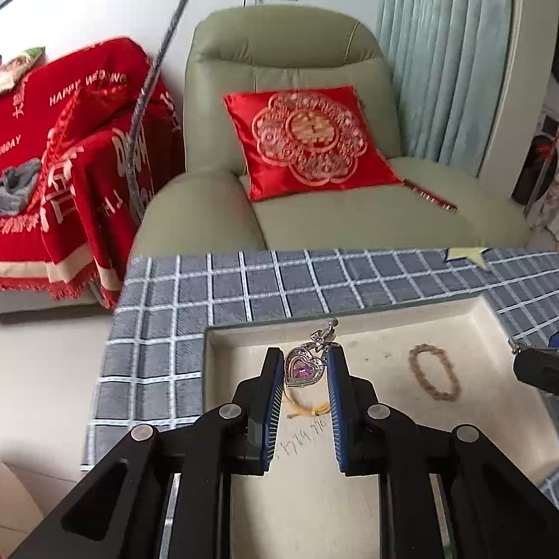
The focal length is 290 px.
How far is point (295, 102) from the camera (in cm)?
69.6
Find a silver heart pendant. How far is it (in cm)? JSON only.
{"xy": [303, 368], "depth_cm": 12.7}
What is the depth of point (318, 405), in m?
0.215
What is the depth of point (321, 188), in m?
0.681
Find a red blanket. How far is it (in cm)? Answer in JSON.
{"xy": [74, 234], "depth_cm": 53.1}
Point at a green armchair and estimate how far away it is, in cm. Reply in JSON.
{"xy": [264, 48], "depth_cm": 71.0}
